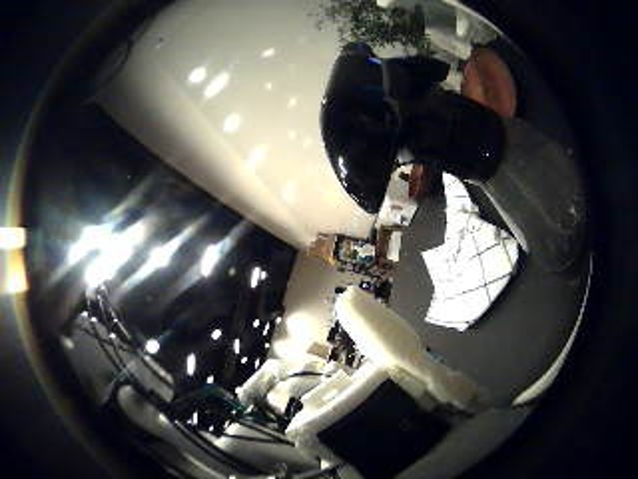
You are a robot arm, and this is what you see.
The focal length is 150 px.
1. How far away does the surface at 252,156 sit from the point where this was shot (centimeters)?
132.0 cm
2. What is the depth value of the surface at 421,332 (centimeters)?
36.5 cm
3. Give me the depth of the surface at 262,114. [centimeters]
85.4 cm
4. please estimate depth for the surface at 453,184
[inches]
13.3 in
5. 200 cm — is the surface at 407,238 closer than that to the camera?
yes
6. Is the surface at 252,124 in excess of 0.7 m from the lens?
yes
